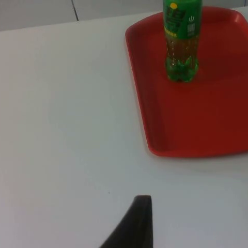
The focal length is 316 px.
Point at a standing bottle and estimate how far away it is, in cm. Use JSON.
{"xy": [182, 41], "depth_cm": 50.7}
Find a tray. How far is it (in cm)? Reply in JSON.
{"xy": [235, 114], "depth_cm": 51.9}
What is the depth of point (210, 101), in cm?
54.1
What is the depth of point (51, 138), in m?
0.506
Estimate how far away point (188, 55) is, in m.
0.533
